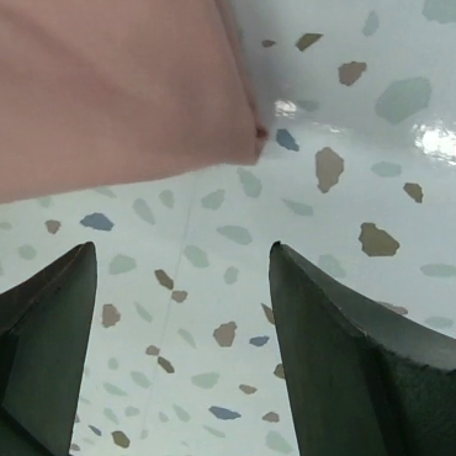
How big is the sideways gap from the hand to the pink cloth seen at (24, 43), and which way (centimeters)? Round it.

7 cm left

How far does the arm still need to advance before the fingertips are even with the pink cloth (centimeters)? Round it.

Around 10 cm

